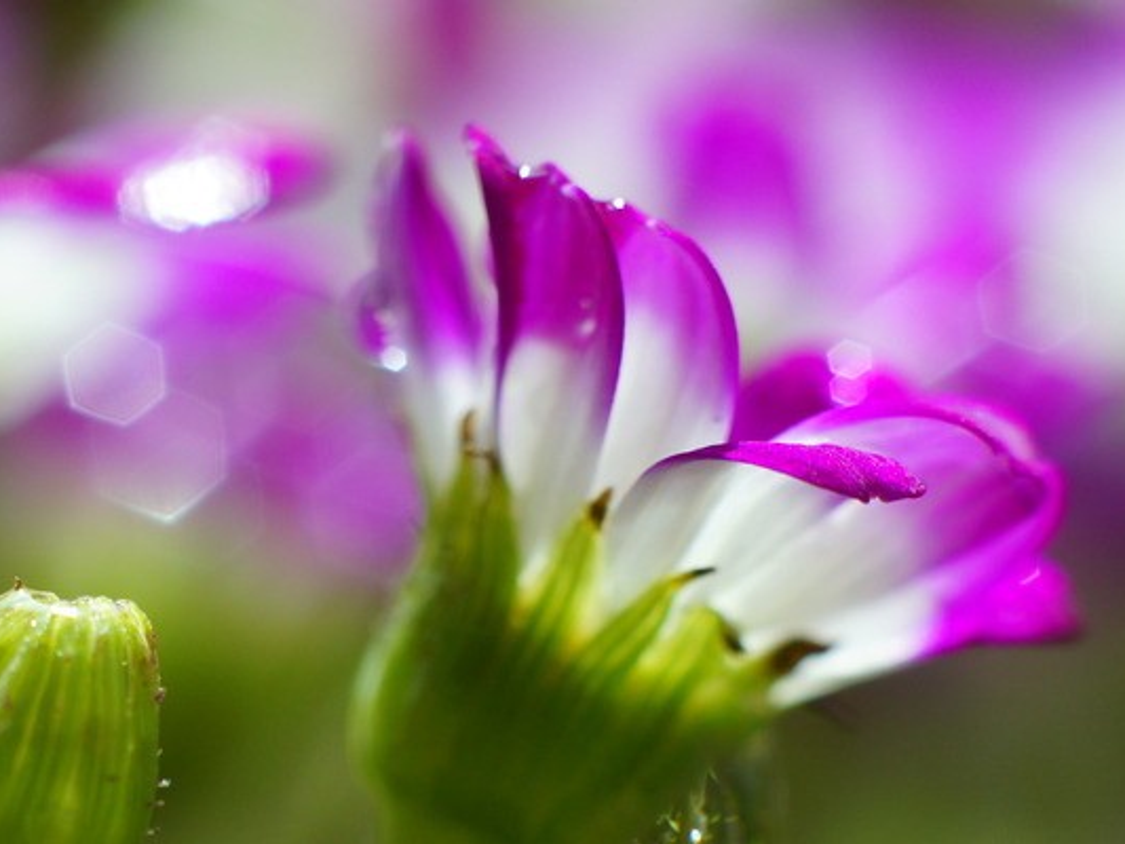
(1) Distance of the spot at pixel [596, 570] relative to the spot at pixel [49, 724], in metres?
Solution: 0.012 m
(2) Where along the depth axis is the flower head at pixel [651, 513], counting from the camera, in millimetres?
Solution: 66 mm
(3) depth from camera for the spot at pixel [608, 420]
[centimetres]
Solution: 6.6 cm
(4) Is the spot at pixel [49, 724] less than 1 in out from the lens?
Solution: no
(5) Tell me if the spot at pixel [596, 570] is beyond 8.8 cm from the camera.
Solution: no
